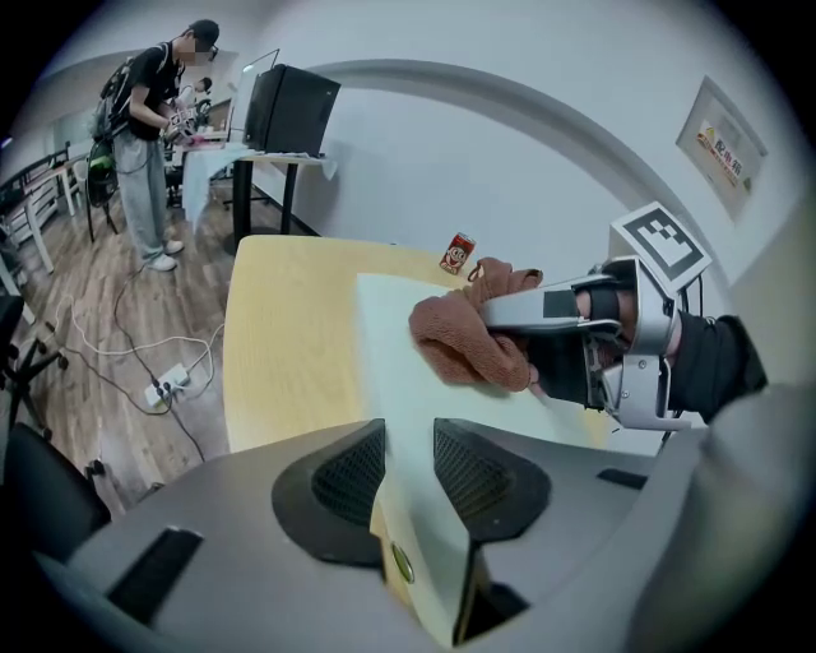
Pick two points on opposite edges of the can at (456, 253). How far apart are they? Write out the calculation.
Real size ~ 8.8 cm
Edge pixels: (446, 271), (467, 237)
Size in the image = sqrt((467 - 446)**2 + (271 - 237)**2) = 40 px
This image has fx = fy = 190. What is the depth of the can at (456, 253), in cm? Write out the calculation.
Depth = focal length * real size / size in the image = 190 * 8.8 / 40 = 41.8 cm
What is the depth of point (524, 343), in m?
0.15
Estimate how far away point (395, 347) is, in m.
0.15
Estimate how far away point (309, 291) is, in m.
0.23
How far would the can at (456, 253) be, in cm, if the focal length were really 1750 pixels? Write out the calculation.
Depth = focal length * real size / size in the image = 1750 * 8.8 / 40 = 385.0 cm
